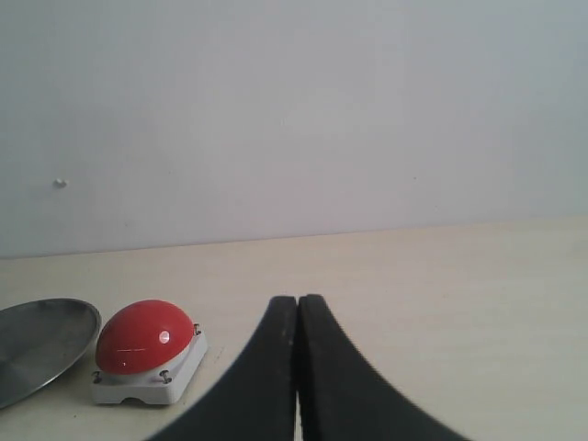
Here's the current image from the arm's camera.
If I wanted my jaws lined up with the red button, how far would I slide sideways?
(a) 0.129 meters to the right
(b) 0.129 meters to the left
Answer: (b) 0.129 meters to the left
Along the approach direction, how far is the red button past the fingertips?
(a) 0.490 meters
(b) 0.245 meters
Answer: (b) 0.245 meters
